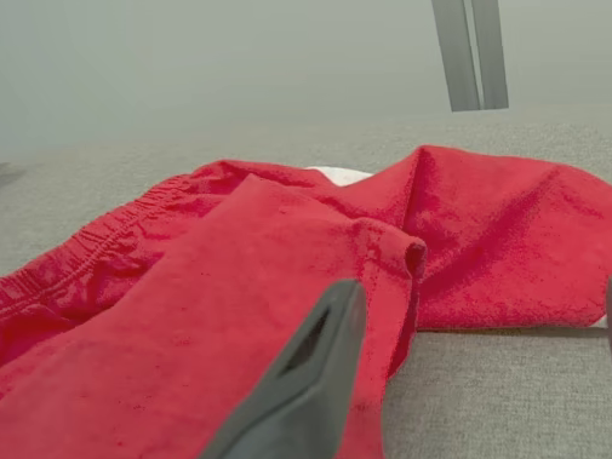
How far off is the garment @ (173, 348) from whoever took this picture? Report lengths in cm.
21.4 centimeters
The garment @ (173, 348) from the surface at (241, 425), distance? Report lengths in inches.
5.5 inches
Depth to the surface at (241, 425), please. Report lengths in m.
0.081 meters
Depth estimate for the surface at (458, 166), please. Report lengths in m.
0.240 meters
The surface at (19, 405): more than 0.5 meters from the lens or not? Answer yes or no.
no
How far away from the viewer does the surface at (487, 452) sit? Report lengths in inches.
7.5 inches
